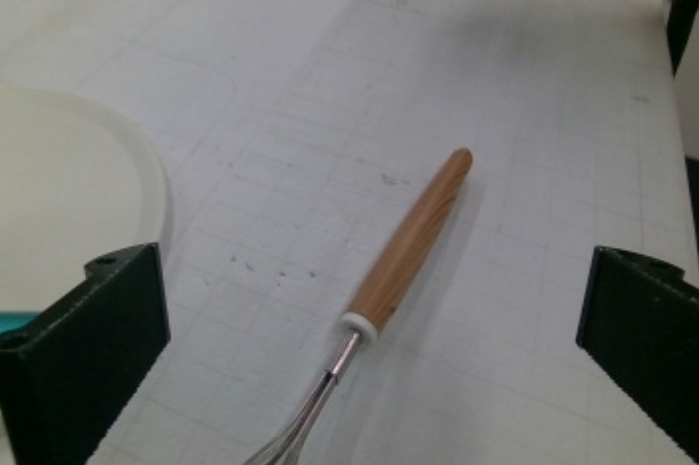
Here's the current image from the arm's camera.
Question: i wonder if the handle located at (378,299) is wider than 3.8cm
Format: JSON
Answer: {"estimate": false}

